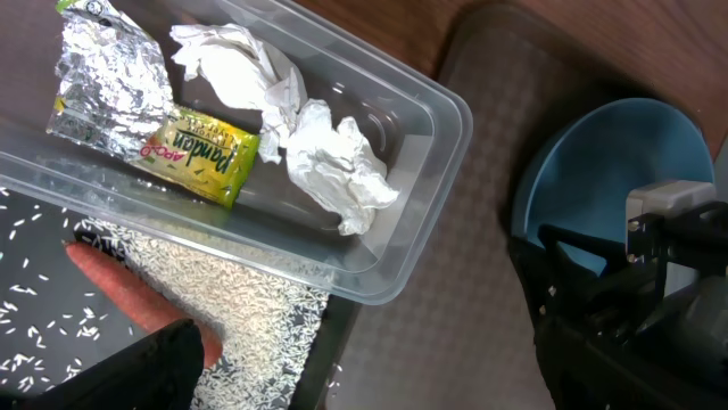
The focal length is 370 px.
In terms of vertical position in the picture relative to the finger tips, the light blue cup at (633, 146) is further up.
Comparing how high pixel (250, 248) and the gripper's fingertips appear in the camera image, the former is higher.
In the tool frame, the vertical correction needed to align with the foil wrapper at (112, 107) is 2.4 cm up.
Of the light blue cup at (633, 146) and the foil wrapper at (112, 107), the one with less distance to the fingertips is the foil wrapper.
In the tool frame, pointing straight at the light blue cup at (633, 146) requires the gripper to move down.
